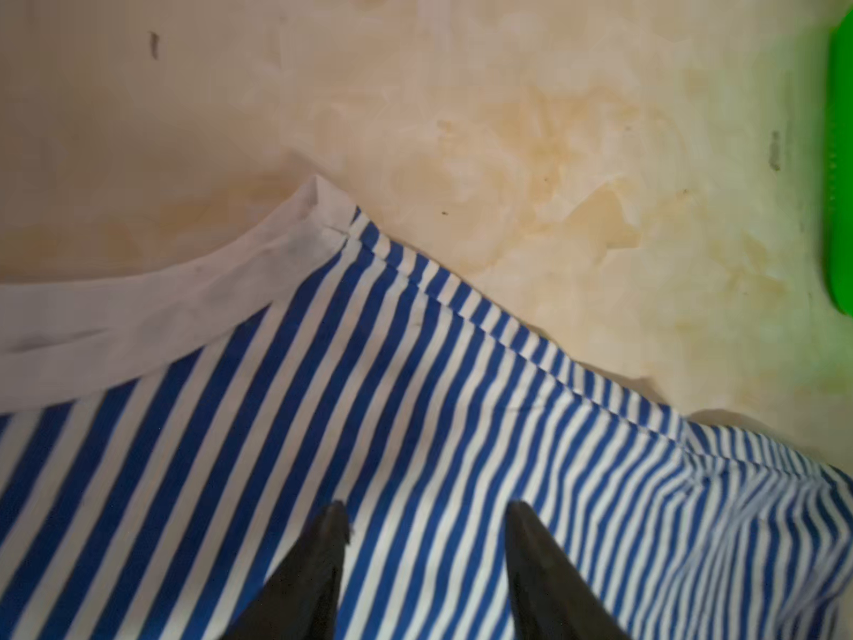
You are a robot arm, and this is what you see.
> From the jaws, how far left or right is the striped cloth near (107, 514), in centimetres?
Left: 7.7 cm
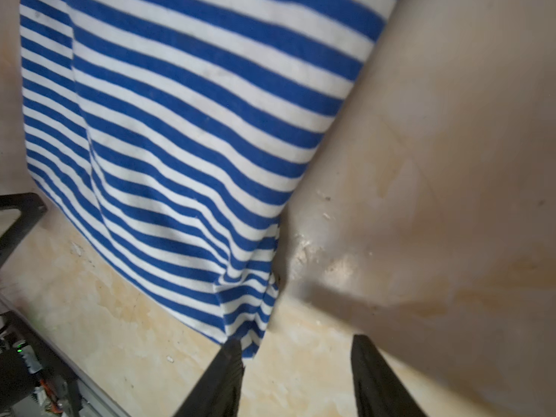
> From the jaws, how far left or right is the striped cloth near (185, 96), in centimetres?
Left: 3.6 cm
